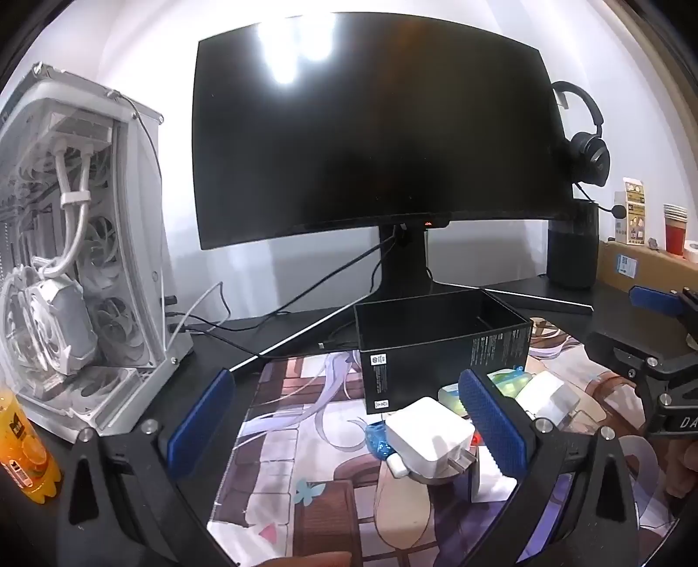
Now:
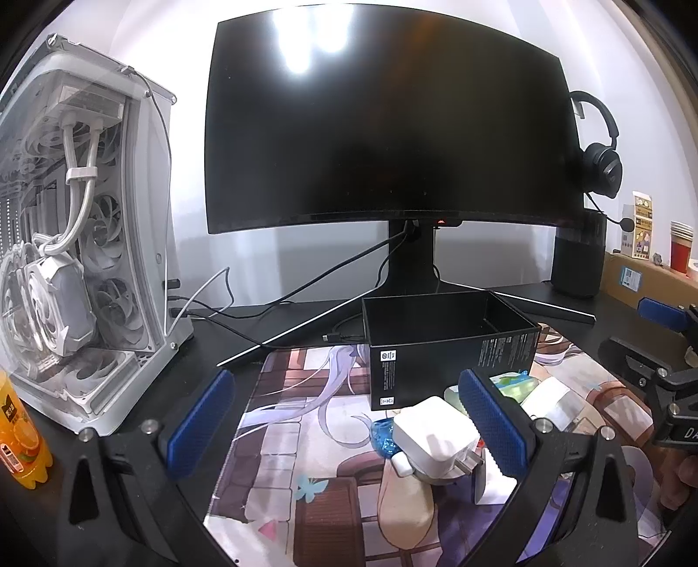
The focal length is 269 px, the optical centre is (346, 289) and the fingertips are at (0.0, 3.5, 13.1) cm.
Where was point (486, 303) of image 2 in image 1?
[480, 301]
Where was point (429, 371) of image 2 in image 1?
[422, 373]
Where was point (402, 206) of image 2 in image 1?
[396, 210]
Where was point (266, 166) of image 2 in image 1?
[255, 181]
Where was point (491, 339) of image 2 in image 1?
[482, 337]
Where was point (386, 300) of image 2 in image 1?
[379, 304]
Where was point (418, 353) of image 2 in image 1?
[410, 355]
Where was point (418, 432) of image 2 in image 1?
[411, 433]
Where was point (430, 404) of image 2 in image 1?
[422, 405]
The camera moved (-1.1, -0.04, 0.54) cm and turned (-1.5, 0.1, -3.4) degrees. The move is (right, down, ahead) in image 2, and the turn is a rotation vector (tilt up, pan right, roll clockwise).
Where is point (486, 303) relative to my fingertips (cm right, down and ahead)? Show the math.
Same point in image 1: (480, 301)
Lens distortion: too large to triangulate
Estimated depth ≈ 31.8 cm
Right of the camera ≈ 18.4 cm
Down from the camera ≈ 1.8 cm
From the fingertips = (right, down, depth) − fingertips = (18.4, 1.8, 31.8) − (0.0, 3.5, 13.1) = (18.4, -1.7, 18.7) cm
Between the fingers? no
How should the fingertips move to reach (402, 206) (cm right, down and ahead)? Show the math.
Same point in image 1: (396, 210)
Lens distortion: small
Without the rotation = (396, 210) rotated by (1.5, -0.1, 3.4) degrees = (401, 205)
Disparity in x = 401 − 402 = -1 px, too small to triangulate
Estimated depth ≈ 31.6 cm
Right of the camera ≈ 7.0 cm
Down from the camera ≈ -10.4 cm
From the fingertips = (right, down, depth) − fingertips = (7.0, -10.4, 31.6) − (0.0, 3.5, 13.1) = (7.0, -13.9, 18.5) cm
Between the fingers? no
